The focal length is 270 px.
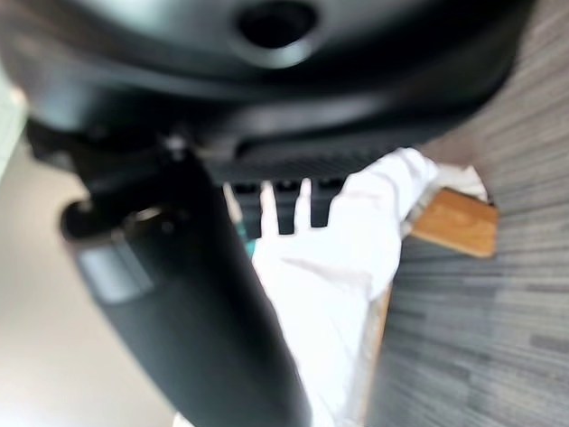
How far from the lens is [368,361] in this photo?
0.58 m

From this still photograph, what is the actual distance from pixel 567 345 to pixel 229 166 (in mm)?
864

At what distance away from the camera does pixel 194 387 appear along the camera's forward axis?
67 millimetres

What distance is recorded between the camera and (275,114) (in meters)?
0.06

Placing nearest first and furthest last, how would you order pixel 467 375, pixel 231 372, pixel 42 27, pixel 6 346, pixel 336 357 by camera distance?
pixel 42 27
pixel 231 372
pixel 336 357
pixel 467 375
pixel 6 346

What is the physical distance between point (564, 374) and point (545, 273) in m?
0.23

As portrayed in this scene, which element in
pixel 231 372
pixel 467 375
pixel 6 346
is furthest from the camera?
pixel 6 346

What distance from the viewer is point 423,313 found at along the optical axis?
1.04 metres

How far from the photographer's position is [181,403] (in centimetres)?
6.8

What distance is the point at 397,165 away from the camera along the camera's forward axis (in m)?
0.64

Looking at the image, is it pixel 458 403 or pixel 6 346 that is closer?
pixel 458 403

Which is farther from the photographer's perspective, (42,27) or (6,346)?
(6,346)

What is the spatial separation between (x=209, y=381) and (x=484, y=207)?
3.282ft

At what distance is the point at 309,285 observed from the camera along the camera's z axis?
2.024 ft

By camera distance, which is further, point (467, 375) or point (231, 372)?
point (467, 375)

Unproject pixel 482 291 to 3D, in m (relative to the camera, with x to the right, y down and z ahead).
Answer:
(0.607, 0.238, 0.827)

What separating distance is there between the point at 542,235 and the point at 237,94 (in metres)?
0.95

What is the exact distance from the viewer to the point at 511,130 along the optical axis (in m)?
0.91

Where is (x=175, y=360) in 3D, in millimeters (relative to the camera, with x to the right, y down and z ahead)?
(-25, 34, 62)

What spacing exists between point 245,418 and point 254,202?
3.75 inches

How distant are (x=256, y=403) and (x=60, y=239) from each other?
0.209 ft

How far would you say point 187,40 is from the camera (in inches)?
1.75

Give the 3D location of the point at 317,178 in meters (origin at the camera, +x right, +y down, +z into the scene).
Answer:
(0.010, -0.011, 0.085)
